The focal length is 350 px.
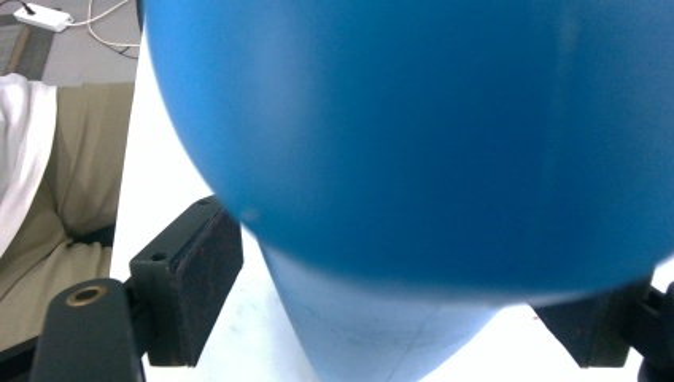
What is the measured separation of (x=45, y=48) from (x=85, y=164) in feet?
4.049

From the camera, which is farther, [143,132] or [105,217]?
[105,217]

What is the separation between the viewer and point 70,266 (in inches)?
11.65

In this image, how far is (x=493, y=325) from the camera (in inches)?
6.52

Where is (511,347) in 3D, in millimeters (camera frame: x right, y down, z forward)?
(81, 73, 160)

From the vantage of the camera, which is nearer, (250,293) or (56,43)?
(250,293)

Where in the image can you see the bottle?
(414,144)

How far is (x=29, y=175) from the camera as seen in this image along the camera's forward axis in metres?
0.314

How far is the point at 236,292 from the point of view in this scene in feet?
0.572

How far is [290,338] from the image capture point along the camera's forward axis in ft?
0.535

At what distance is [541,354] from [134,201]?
0.229m

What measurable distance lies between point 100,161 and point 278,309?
1.028ft

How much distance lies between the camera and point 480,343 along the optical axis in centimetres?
16.2

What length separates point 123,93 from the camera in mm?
400

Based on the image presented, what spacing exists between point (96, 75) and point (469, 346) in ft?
4.619

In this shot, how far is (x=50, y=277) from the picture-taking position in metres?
0.281

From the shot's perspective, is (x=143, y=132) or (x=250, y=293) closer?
(x=250, y=293)

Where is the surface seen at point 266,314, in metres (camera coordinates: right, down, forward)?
(-0.034, 0.061, 0.169)
